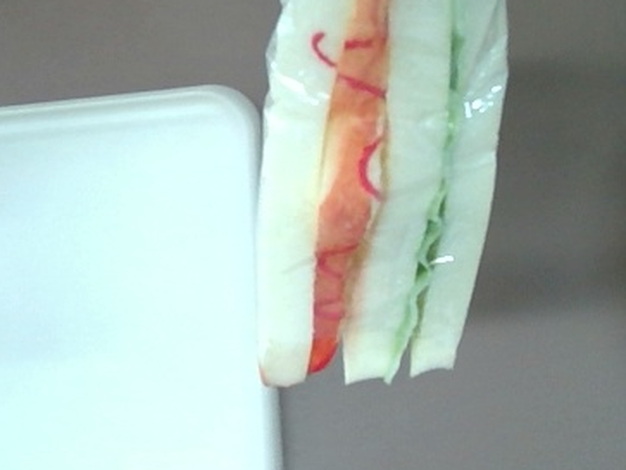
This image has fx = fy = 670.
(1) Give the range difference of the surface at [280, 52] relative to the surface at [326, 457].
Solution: -265 millimeters
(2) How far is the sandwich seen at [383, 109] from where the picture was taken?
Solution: 121 millimeters
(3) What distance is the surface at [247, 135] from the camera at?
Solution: 427 millimeters
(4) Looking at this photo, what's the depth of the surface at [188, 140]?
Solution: 428 millimeters
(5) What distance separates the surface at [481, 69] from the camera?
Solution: 123 millimeters
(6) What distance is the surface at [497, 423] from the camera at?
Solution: 385 millimeters
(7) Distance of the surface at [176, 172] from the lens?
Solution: 424 millimeters
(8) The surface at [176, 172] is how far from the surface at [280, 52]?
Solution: 314 millimeters
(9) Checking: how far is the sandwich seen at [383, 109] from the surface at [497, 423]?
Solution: 308 millimeters
